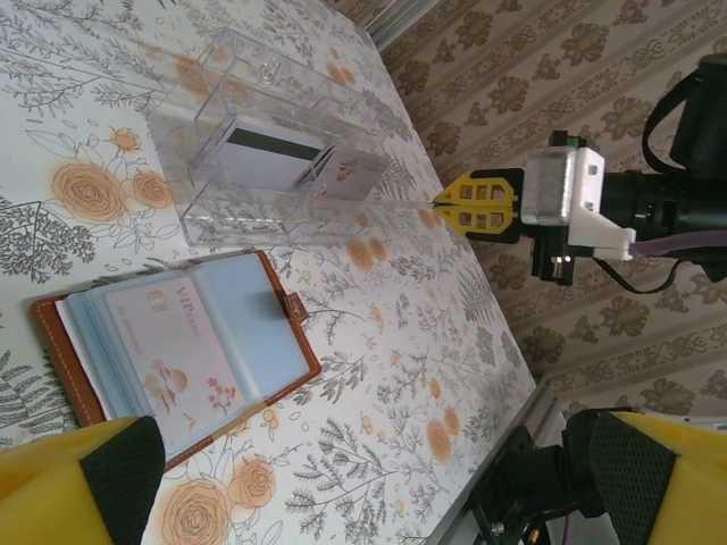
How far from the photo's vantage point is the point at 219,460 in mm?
252

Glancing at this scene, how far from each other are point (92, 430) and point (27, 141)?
0.772 ft

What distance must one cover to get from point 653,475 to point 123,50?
1.308ft

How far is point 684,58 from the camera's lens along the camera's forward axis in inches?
25.05

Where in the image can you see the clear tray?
(194, 102)

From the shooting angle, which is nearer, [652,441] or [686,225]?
[652,441]

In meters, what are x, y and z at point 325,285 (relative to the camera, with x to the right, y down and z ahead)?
(-0.038, 0.011, 0.399)

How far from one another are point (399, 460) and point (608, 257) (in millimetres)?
243

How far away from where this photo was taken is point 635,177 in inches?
11.34

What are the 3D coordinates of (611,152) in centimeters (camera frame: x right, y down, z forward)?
(38.6, -19.1, 69.3)

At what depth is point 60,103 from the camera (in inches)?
10.64

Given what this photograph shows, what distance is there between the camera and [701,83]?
0.822ft

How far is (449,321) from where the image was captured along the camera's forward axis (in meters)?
0.565

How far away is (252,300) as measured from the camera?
30.4cm

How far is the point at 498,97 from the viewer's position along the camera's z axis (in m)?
0.783

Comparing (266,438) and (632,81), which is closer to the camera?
(266,438)

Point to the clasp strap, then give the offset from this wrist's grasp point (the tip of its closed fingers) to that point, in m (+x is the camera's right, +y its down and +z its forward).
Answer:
(293,304), offset (-0.055, -0.011, 0.229)

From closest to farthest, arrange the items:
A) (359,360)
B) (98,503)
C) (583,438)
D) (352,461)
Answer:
(98,503) < (352,461) < (359,360) < (583,438)

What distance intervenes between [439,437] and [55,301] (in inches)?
13.72
